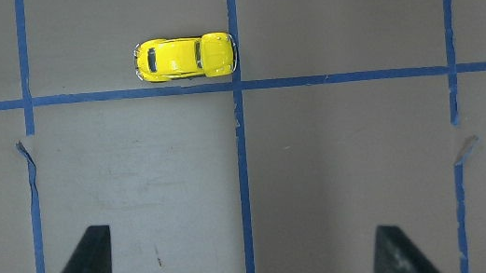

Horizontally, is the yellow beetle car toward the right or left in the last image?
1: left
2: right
1

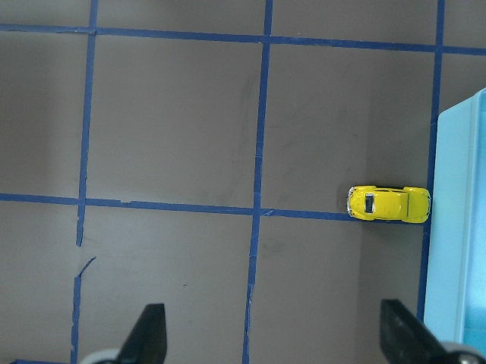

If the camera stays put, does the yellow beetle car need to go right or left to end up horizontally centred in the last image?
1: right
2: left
2

